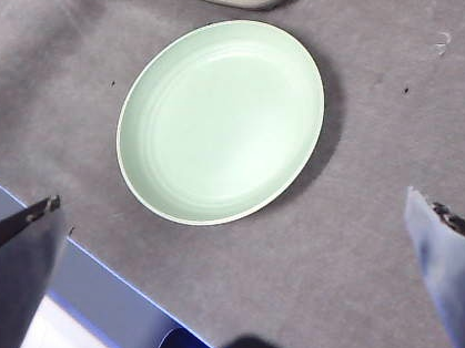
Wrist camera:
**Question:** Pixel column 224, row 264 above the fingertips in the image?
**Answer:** no

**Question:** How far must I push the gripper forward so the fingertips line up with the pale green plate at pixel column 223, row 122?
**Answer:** 31.2 cm

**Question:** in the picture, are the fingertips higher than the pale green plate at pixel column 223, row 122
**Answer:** no

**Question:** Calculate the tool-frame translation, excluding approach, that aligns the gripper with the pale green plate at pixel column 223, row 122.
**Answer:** left 1.5 cm / down 10.2 cm

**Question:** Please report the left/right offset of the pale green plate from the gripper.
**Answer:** left 1.5 cm

